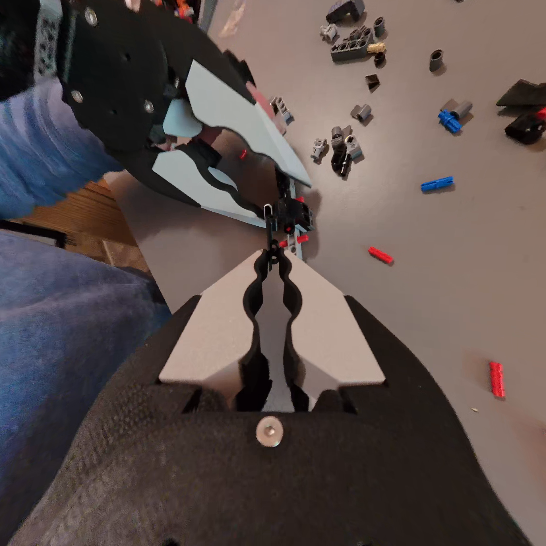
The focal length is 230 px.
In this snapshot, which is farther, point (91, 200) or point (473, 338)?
point (91, 200)

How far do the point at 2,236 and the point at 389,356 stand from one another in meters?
0.376

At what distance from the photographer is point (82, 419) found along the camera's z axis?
210 mm

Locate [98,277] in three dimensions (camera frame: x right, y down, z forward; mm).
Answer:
(-219, 5, 288)

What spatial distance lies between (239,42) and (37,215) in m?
0.682

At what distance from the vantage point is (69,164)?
0.809ft

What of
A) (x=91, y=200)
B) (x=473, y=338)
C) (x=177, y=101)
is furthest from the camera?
(x=91, y=200)

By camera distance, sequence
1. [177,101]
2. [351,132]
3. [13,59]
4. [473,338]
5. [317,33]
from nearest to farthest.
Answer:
1. [13,59]
2. [473,338]
3. [177,101]
4. [351,132]
5. [317,33]

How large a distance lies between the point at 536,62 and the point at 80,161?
1.212 feet

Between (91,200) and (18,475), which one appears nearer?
(18,475)

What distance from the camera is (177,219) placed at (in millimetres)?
280

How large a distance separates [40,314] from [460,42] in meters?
0.389

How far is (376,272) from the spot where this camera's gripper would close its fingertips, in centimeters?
7.0

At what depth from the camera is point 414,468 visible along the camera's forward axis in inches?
1.74

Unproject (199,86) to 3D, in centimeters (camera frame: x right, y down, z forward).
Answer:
(-4.4, -11.2, 13.8)

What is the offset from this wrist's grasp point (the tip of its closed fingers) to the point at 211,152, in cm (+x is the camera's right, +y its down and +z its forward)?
(-5.4, -9.0, 4.7)

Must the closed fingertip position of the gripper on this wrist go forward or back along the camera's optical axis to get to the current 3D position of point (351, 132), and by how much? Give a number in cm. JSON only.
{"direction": "forward", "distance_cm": 2.4}

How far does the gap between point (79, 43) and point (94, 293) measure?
0.230 meters

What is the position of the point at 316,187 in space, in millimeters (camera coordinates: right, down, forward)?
(36, -69, 185)

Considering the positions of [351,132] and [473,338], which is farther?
[351,132]

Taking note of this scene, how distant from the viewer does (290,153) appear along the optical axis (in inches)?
6.33

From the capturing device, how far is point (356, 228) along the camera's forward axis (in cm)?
16.4

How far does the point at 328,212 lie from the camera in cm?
17.7

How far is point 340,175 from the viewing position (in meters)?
0.177

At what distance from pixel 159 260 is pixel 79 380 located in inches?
5.61

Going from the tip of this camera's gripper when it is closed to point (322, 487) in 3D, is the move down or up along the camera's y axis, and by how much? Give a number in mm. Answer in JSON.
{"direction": "down", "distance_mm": 54}

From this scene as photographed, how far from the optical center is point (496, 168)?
0.128 metres
